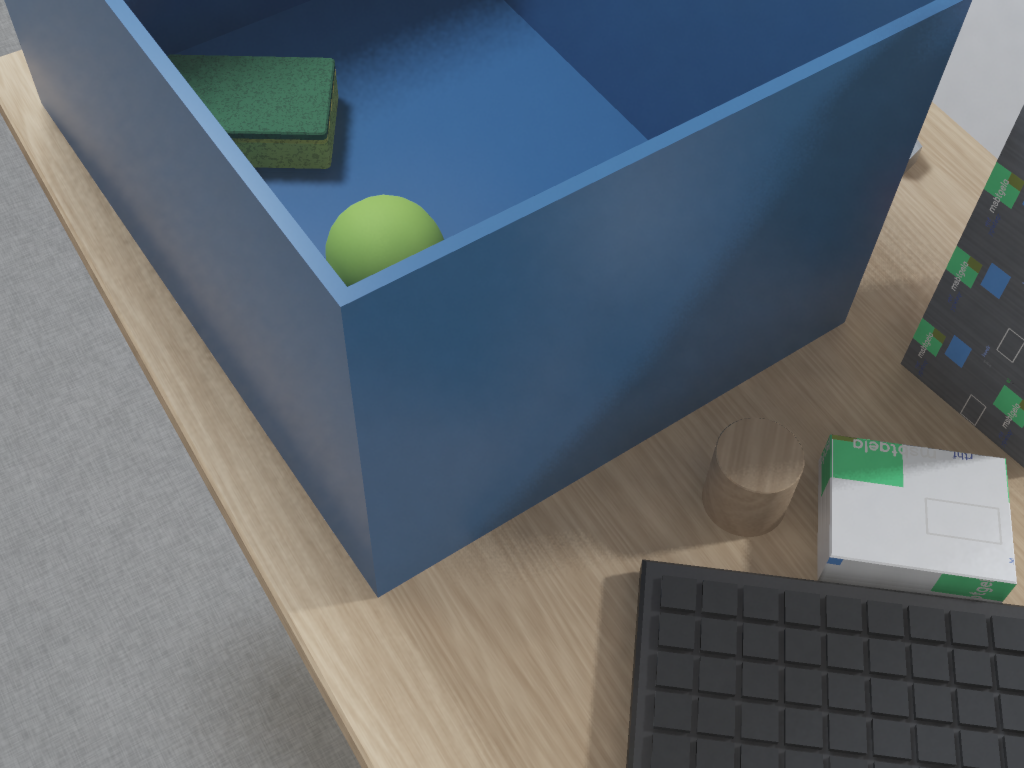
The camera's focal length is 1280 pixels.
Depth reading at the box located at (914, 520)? About 60.3 centimetres
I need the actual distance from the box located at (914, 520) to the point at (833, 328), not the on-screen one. About 13.8 centimetres
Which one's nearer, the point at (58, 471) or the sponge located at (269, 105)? The sponge located at (269, 105)
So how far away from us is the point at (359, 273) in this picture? About 64.5 centimetres
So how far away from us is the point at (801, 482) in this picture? About 64.5 centimetres
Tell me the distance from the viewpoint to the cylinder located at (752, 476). About 59.5 centimetres
